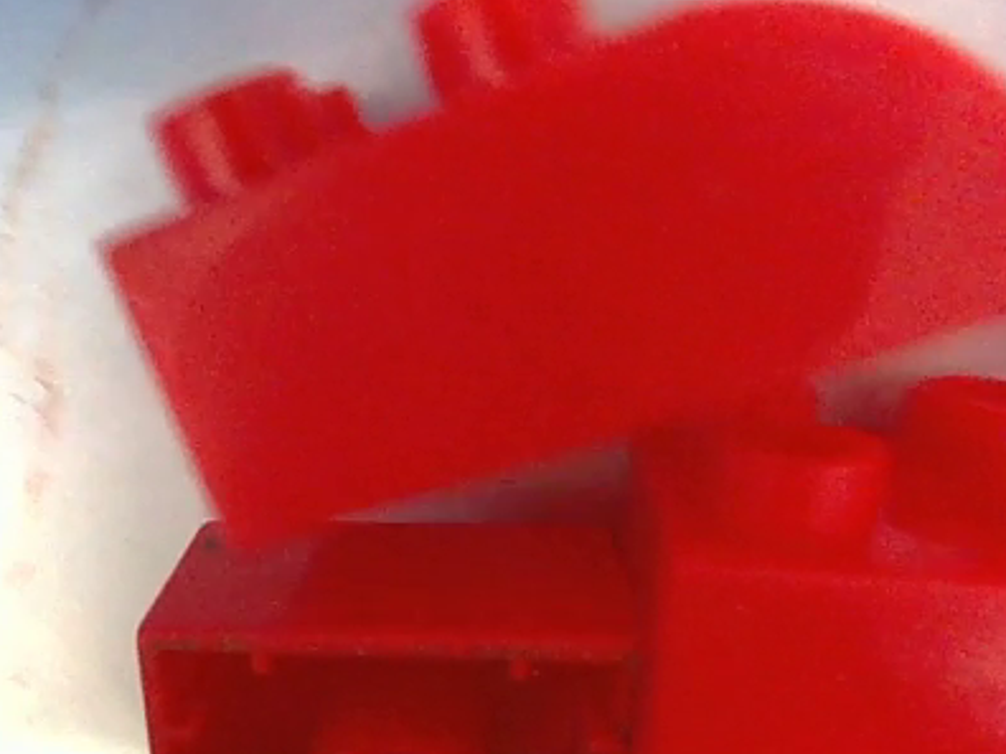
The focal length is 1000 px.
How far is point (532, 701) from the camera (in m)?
0.068
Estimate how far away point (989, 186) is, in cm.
4.6
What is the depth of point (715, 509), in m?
0.062
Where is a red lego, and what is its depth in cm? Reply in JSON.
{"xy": [702, 209], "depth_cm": 4.9}
